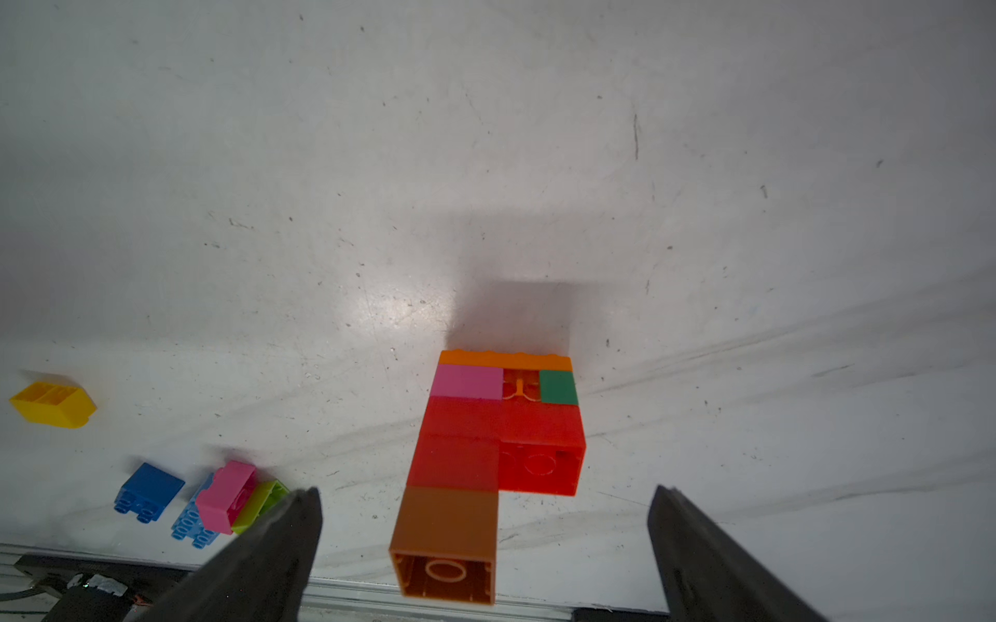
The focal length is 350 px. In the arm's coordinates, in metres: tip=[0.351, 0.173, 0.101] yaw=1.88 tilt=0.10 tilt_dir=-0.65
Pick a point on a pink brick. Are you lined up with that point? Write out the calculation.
Pink brick: pixel (461, 381)
Where the gripper would land: (502, 327)
Offset right in the image ≈ -0.017 m
Offset up in the image ≈ -0.013 m
Image right, in the arm's axes = (cos(yaw), sin(yaw)) = (cos(1.88), sin(1.88)) = (-0.304, 0.953)
Image up, in the arm's axes = (-sin(yaw), cos(yaw)) = (-0.953, -0.304)
Move = offset right * image right + offset up * image up = -0.017 * (-0.304, 0.953) + (-0.013) * (-0.953, -0.304) = (0.018, -0.012) m
Target = tip + move = (0.351, 0.173) + (0.018, -0.012) = (0.369, 0.161) m
Distance to move = sqrt(0.018^2 + (-0.012)^2) = 0.022 m
Lined up (within 0.02 m)? 0.022 >= 0.02, so no
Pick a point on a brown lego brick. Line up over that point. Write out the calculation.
Brown lego brick: pixel (444, 542)
Where the gripper would land: (502, 327)
Offset right in the image ≈ -0.014 m
Offset up in the image ≈ -0.023 m
Image right, in the arm's axes = (cos(yaw), sin(yaw)) = (cos(1.88), sin(1.88)) = (-0.304, 0.953)
Image up, in the arm's axes = (-sin(yaw), cos(yaw)) = (-0.953, -0.304)
Move = offset right * image right + offset up * image up = -0.014 * (-0.304, 0.953) + (-0.023) * (-0.953, -0.304) = (0.026, -0.006) m
Target = tip + move = (0.351, 0.173) + (0.026, -0.006) = (0.377, 0.167) m
Distance to move = sqrt(0.026^2 + (-0.006)^2) = 0.027 m
Lined up already (within 0.02 m)? 0.027 >= 0.02, so no
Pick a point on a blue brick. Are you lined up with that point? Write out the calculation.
Blue brick: pixel (150, 489)
Where the gripper would land: (502, 327)
Offset right in the image ≈ -0.256 m
Offset up in the image ≈ -0.143 m
Image right, in the arm's axes = (cos(yaw), sin(yaw)) = (cos(1.88), sin(1.88)) = (-0.304, 0.953)
Image up, in the arm's axes = (-sin(yaw), cos(yaw)) = (-0.953, -0.304)
Move = offset right * image right + offset up * image up = -0.256 * (-0.304, 0.953) + (-0.143) * (-0.953, -0.304) = (0.214, -0.200) m
Target = tip + move = (0.351, 0.173) + (0.214, -0.200) = (0.565, -0.027) m
Distance to move = sqrt(0.214^2 + (-0.200)^2) = 0.293 m
Lined up (within 0.02 m)? 0.293 >= 0.02, so no
